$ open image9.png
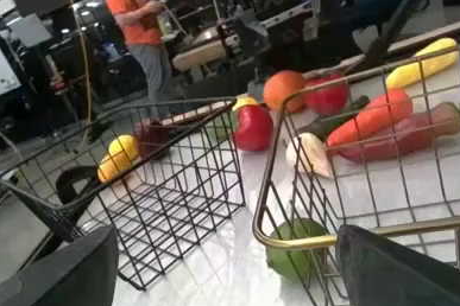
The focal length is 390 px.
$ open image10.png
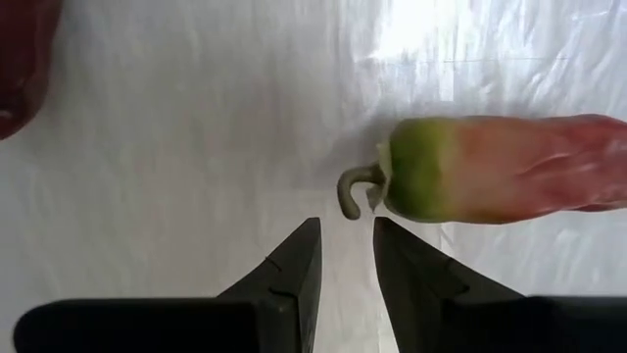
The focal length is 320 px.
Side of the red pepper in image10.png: right.
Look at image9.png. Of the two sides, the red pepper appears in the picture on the right.
